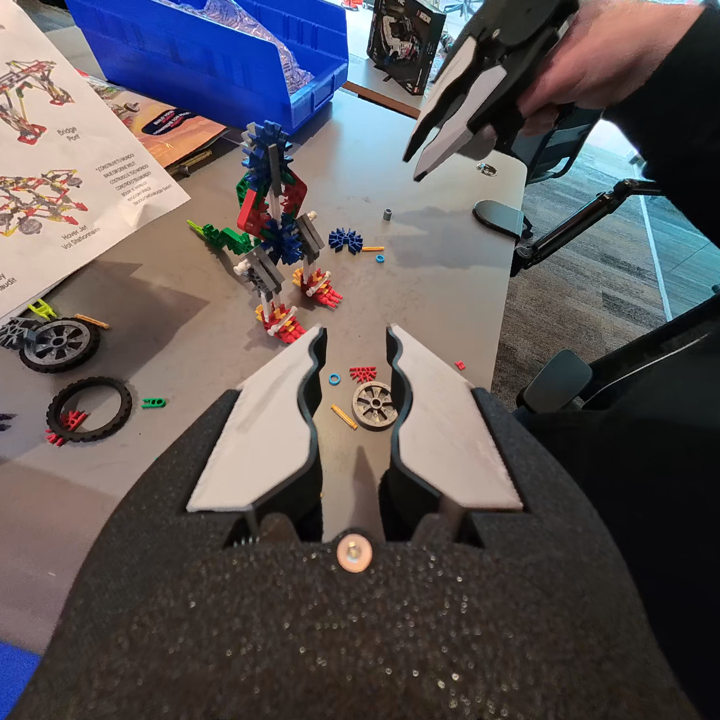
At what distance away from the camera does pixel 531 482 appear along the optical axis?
67 mm

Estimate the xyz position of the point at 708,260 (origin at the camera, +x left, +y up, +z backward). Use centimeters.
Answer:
(-276.7, 79.2, -239.5)

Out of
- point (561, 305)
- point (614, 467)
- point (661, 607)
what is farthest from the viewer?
point (561, 305)

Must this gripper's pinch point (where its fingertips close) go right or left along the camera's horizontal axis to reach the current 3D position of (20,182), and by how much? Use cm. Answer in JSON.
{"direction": "left", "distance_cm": 16.8}

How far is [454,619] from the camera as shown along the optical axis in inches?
1.73

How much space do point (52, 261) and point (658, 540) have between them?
1.209 feet

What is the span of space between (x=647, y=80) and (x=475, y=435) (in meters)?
0.352

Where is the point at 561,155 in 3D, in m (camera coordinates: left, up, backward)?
(-1.189, 1.205, -1.782)

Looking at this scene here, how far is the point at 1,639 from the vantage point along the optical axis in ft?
0.484

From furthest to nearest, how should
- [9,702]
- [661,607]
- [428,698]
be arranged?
1. [661,607]
2. [9,702]
3. [428,698]

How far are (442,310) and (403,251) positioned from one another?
0.292 feet

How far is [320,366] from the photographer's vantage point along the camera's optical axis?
131 mm

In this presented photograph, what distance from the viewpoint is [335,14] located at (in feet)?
1.406

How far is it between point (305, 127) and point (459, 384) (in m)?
0.508

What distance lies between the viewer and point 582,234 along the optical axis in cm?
232.8

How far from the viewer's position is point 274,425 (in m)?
0.081

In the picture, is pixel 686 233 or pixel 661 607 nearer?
pixel 661 607

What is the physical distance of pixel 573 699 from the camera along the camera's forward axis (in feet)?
0.123

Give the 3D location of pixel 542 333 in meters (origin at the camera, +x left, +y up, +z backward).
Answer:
(-1.035, 0.148, -1.711)

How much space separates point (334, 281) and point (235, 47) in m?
0.287

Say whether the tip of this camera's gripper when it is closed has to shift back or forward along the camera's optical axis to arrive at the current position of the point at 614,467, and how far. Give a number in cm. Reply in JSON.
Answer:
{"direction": "forward", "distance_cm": 6.6}

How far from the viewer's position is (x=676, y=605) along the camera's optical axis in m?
0.163

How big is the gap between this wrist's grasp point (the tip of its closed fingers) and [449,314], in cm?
18.3

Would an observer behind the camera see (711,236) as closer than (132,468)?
No

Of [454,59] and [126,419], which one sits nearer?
[126,419]

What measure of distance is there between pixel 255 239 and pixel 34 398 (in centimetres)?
18.5

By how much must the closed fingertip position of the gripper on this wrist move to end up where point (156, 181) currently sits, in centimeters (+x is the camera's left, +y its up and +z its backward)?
(13.2, 10.0, -4.3)
